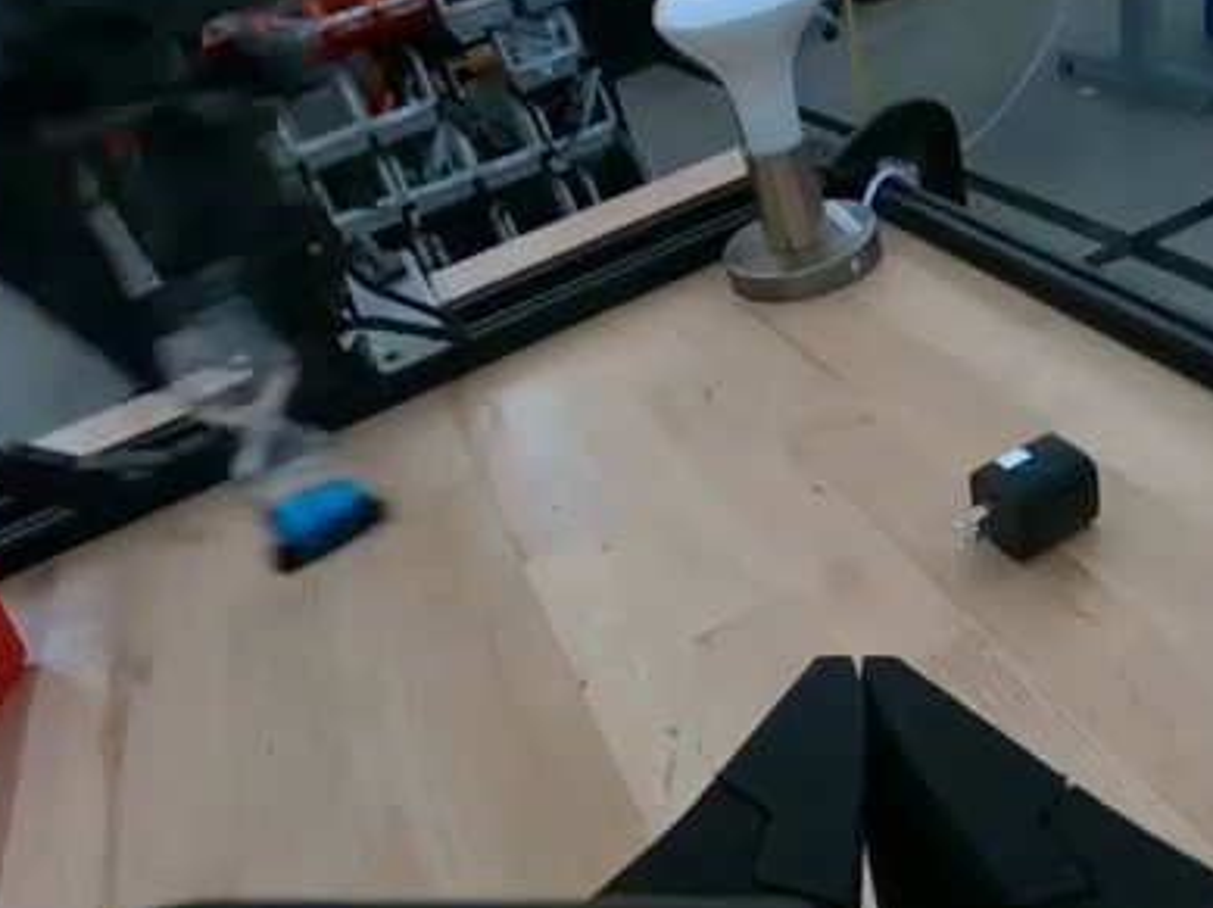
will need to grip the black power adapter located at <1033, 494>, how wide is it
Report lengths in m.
About 0.053 m.
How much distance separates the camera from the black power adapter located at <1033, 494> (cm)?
About 37.6 cm.
